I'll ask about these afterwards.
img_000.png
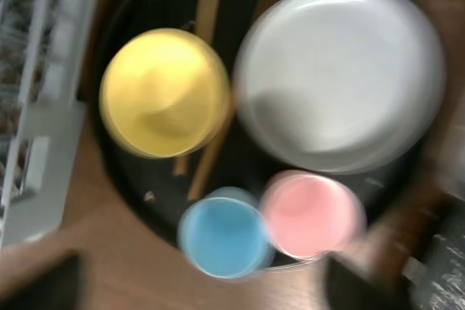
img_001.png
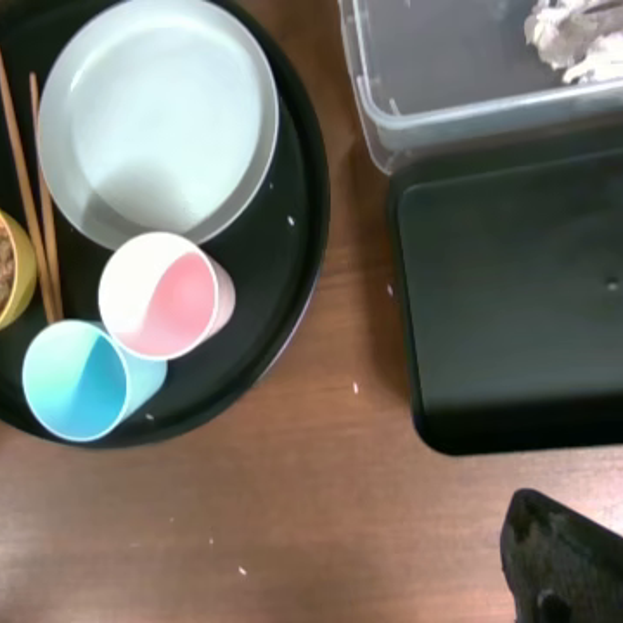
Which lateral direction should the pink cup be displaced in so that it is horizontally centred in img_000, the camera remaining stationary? left
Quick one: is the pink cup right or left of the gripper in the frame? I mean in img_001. left
